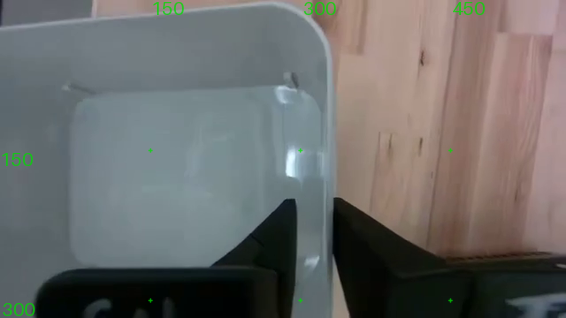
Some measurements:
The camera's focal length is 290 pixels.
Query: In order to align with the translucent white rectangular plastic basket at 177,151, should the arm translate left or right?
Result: Left
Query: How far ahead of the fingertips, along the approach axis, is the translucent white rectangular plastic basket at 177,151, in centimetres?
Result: About 11.9 cm
